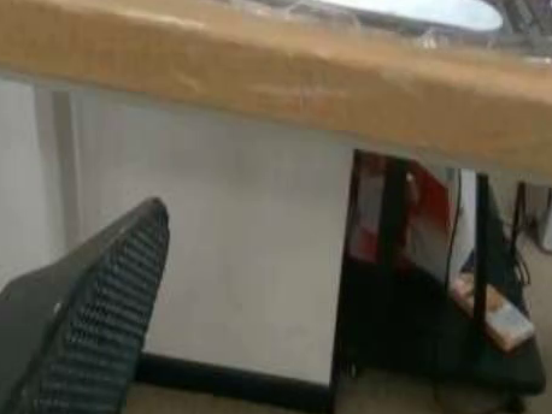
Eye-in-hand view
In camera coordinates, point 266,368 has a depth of 1.080 metres.
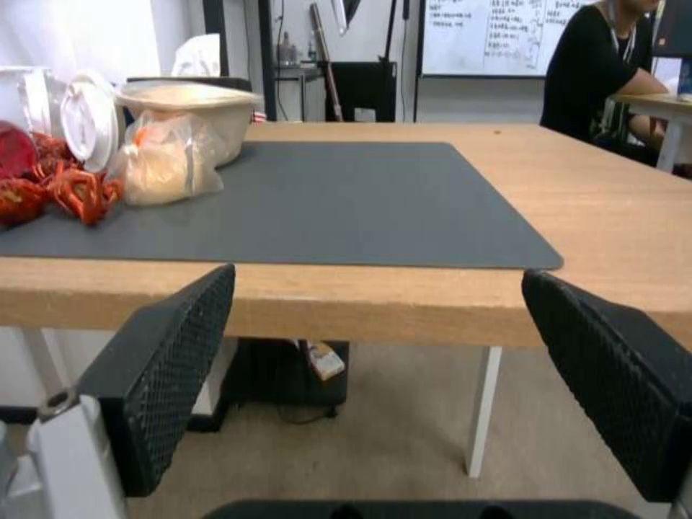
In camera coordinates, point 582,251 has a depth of 0.237 metres.
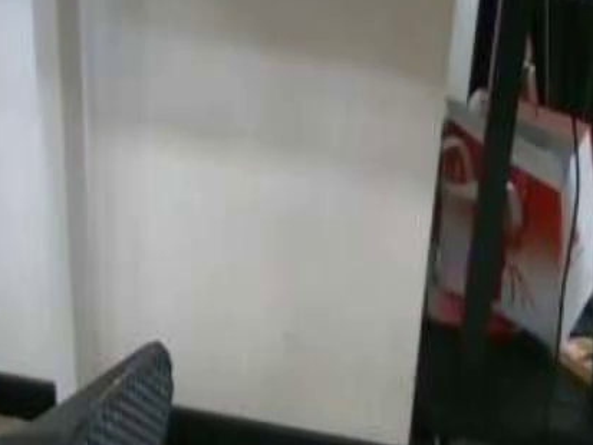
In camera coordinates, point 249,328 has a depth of 0.934 metres.
